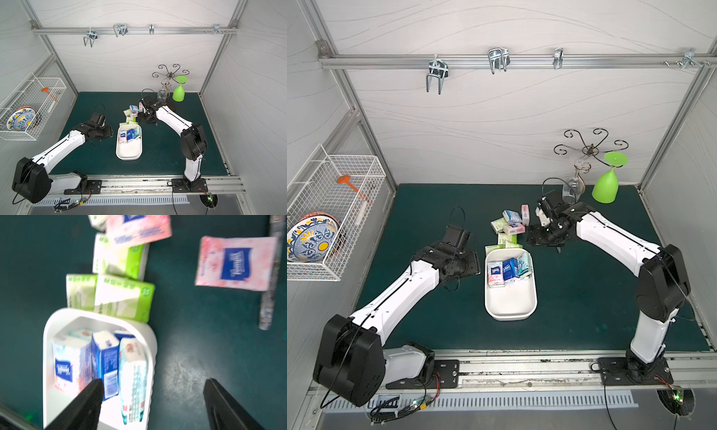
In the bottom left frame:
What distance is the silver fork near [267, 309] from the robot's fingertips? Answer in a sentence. Measured at the fingertips, my distance to the silver fork near [267, 309] is 0.166 metres.
